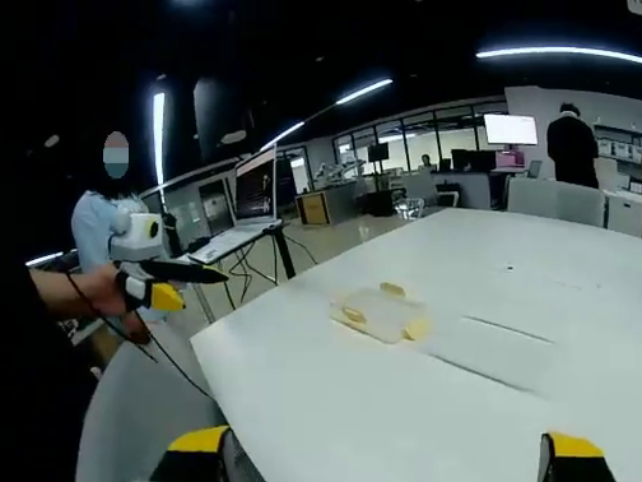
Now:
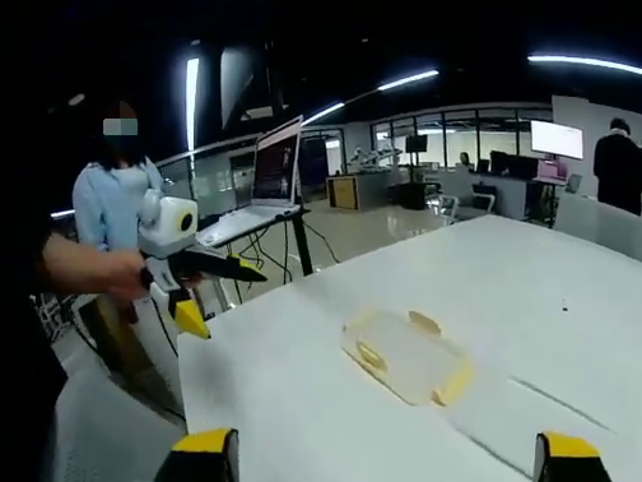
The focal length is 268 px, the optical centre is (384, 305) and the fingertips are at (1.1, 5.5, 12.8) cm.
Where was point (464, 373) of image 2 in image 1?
[426, 318]
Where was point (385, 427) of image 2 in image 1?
[370, 359]
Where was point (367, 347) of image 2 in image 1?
[350, 308]
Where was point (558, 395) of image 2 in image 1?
[506, 324]
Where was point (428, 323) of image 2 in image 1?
[396, 289]
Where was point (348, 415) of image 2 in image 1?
[341, 356]
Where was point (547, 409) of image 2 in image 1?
[498, 335]
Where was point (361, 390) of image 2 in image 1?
[348, 340]
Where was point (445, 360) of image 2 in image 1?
[411, 312]
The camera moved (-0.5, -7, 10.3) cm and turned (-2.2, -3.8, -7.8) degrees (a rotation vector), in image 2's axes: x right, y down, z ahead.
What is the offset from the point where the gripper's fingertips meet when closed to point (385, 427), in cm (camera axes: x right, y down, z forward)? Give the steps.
In image 1: (370, 359)
Lens distortion: too large to triangulate
Estimated depth ≈ 26.4 cm
Right of the camera ≈ 0.1 cm
Down from the camera ≈ 13.0 cm
From the fingertips = (right, down, depth) − fingertips = (0.1, 13.0, 26.4) − (1.1, 5.5, 12.8) = (-1.0, 7.5, 13.6) cm
Between the fingers? no
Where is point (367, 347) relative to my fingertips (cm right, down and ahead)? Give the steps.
In image 1: (350, 308)
Lens distortion: small
Corrected for the turn = (350, 308) rotated by (2.2, 3.8, 7.8) degrees = (368, 294)
Shift in y = 294 − 347 = -53 px
Pixels from centre = 294 − 305 = -11 px
Depth = (focal length × move down − pixels from centre × move ahead) / shift = (268 × (-7) − (-11) × 10.3) / (-53) = (-1876 − (-113.3)) / (-53) = -1762.7 / (-53) = 33.3 cm
Right of the camera = (x − centre x) × depth / focal length = (367 − 384) × 33.3 / 268 = -2.1 cm
Down from the camera = (y − centre y) × depth / focal length = (347 − 305) × 33.3 / 268 = 5.2 cm
From the fingertips = (right, down, depth) − fingertips = (-2.1, 5.2, 33.3) − (1.1, 5.5, 12.8) = (-3.2, -0.3, 20.5) cm
Between the fingers? no
